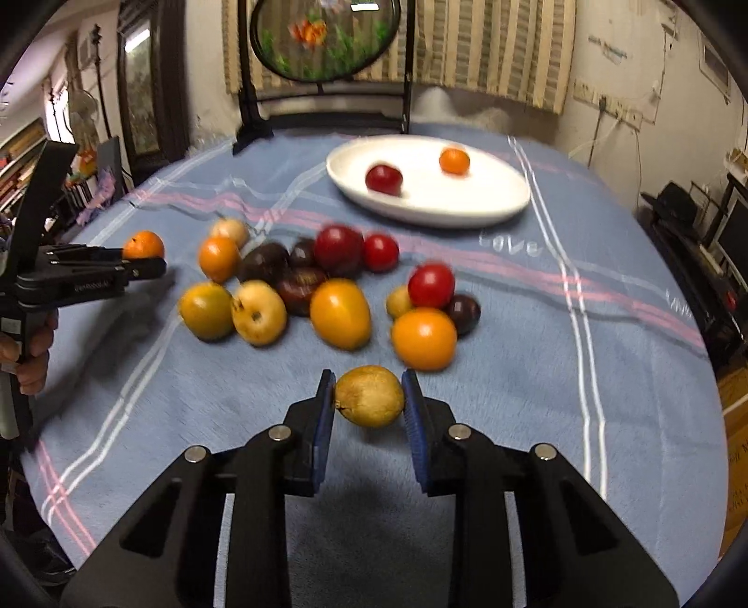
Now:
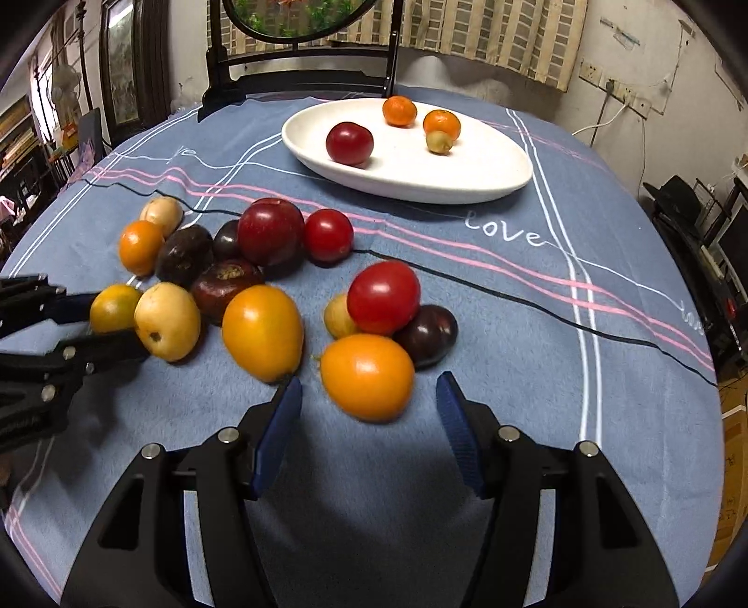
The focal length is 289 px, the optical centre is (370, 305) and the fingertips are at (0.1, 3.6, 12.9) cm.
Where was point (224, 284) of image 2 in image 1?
[303, 286]
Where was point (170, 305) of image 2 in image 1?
[268, 296]
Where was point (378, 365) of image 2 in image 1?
[433, 327]
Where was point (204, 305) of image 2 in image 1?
[288, 300]
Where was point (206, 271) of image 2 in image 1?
[285, 276]
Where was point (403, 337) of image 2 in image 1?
[445, 314]
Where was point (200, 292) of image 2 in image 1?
[284, 291]
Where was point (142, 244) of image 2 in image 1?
[223, 254]
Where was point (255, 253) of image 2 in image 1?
[327, 263]
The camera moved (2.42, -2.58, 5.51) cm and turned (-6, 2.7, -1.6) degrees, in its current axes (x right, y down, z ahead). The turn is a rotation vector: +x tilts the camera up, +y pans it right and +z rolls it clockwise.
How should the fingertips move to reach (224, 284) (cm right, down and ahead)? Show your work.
In image 1: (303, 286)
Lens distortion: too large to triangulate
Depth ≈ 13.4 cm
Right of the camera ≈ -7.5 cm
Down from the camera ≈ -1.1 cm
From the fingertips = (right, down, depth) - fingertips = (-7.5, -1.1, 13.4) - (0.1, 3.6, 12.9) = (-7.6, -4.7, 0.5) cm
Would closing now pinch that exact spot? no
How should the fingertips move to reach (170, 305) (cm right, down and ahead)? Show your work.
In image 1: (268, 296)
Lens distortion: too large to triangulate
Depth ≈ 11.3 cm
Right of the camera ≈ -9.5 cm
Down from the camera ≈ 0.0 cm
From the fingertips = (right, down, depth) - fingertips = (-9.5, 0.0, 11.3) - (0.1, 3.6, 12.9) = (-9.6, -3.6, -1.6) cm
Would closing now pinch that exact spot? no
